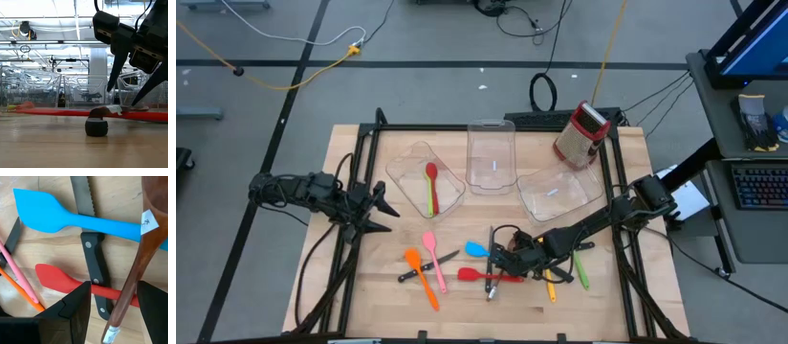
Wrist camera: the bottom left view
Input: Left of the end effector or right of it, where's the brown spoon at x=145, y=246?
Output: right
Input: Which way, and how far, should the hand shift sideways to be centered on the red spatula at x=61, y=281, in centimetres? Just the number. Count right as positive.
Output: -5.4
Input: Project the fingertip-to-red spatula at x=61, y=281 vector onto the approach axis: how long is it, in centimetres? Just the number.
Output: 5.8
Input: Before grasping, in my camera's picture, do I need to go up or down to point straight at the blue spatula at x=89, y=220?
Output: up
Input: How far must the arm move sideways so the gripper is aligned with the blue spatula at x=89, y=220, in centimetres? Just the number. Use signs: + is right.
Output: -1.8
Input: From the jaws, how far left or right is the black-handled knife at x=95, y=270, in centimetres? Just the number. Use signs: + is right.
Output: -1.5
Input: Going 6 cm along the direction the fingers point: short of the blue spatula at x=89, y=220 still?
Output: no
